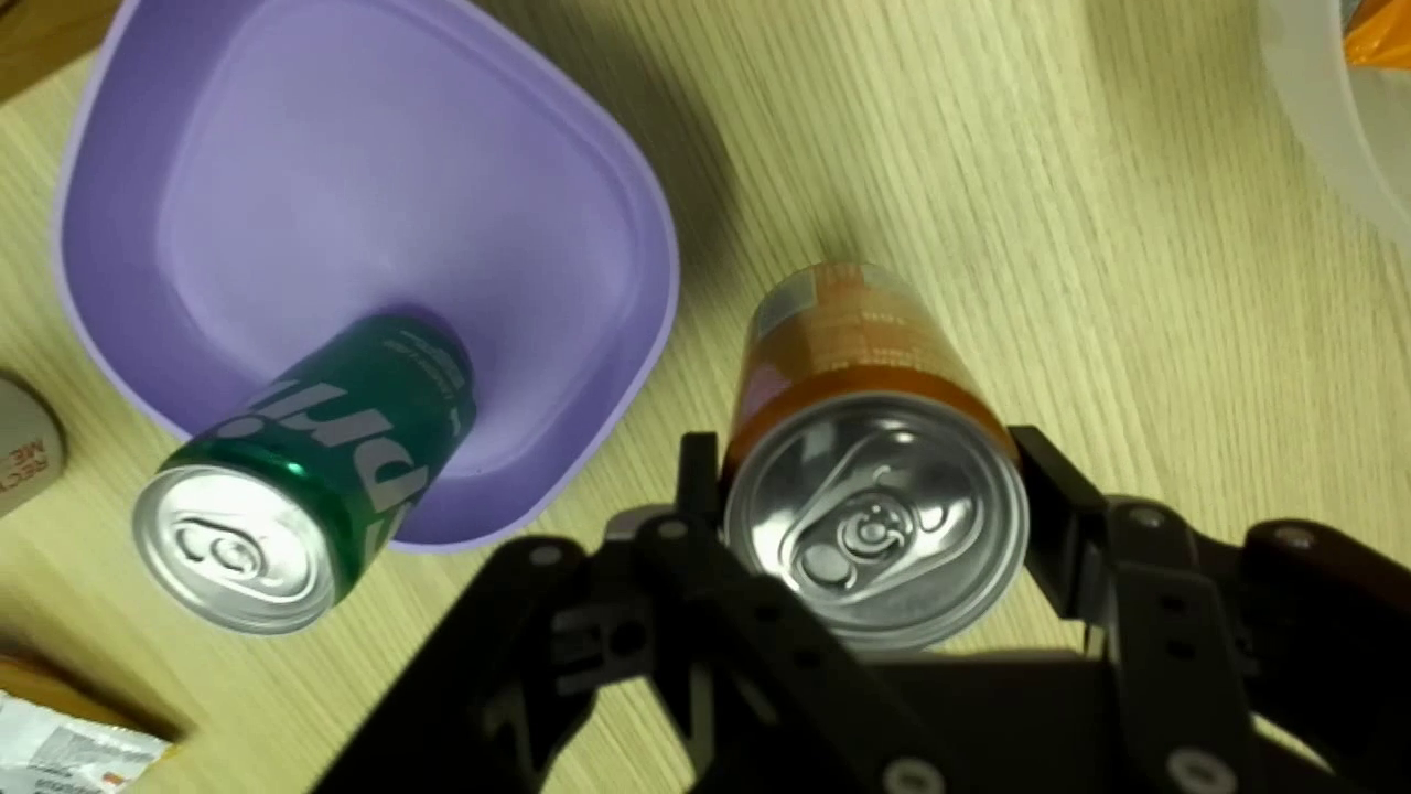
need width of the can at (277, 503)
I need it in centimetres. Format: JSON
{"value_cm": 5.4}
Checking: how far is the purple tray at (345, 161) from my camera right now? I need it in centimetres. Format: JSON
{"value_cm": 27.1}
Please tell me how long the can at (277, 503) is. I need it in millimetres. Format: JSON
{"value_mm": 111}
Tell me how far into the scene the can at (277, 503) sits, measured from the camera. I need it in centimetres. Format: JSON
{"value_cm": 19.6}
